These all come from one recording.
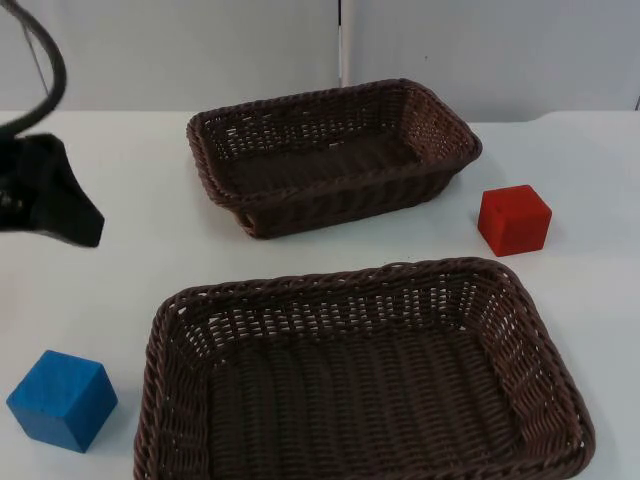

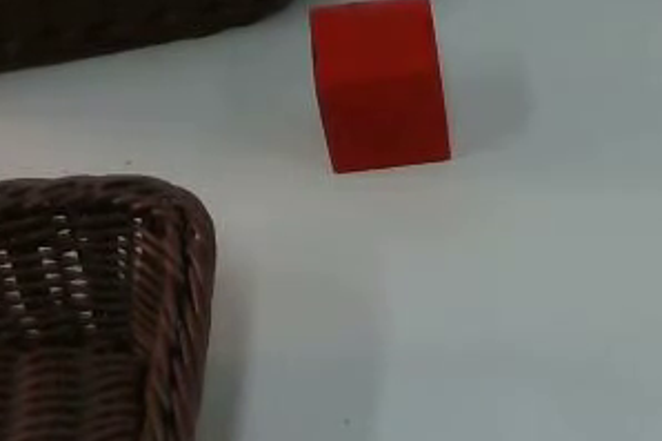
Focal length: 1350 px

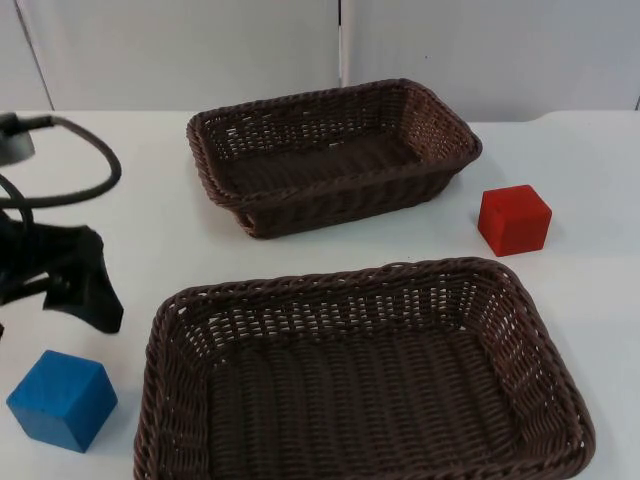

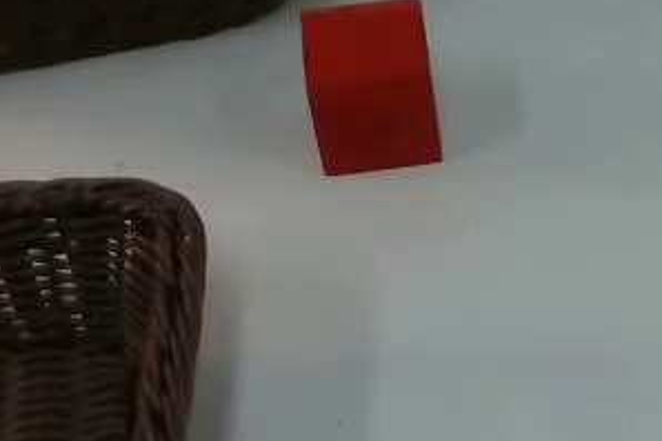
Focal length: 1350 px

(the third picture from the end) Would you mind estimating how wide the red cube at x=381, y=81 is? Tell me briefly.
roughly 1.9 inches
